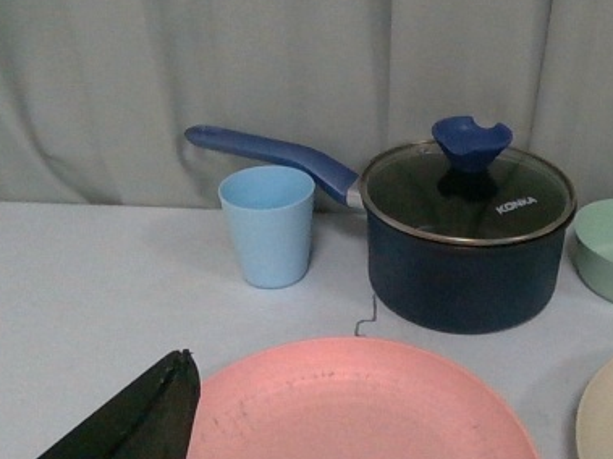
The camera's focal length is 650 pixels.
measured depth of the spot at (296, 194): 55.3 centimetres
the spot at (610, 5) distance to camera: 47.3 centimetres
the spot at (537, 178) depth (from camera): 50.2 centimetres
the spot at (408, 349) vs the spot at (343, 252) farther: the spot at (343, 252)
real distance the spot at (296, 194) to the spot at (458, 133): 14.9 centimetres
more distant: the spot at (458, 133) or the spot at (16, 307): the spot at (16, 307)
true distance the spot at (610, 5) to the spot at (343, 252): 30.6 centimetres
